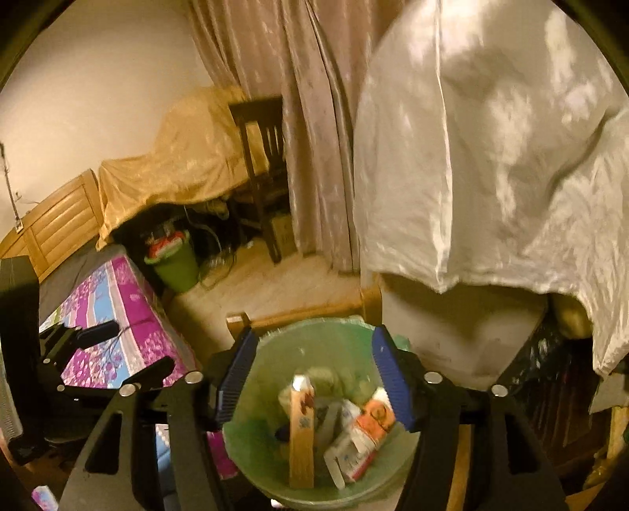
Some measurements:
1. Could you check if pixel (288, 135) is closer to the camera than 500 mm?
no
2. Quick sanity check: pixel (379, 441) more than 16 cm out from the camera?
yes
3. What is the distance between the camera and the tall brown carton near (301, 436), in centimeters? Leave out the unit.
25.2
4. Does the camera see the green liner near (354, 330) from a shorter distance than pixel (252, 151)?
yes
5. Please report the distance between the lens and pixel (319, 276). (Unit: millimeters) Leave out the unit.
1356
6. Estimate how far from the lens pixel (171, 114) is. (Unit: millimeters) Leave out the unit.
1406
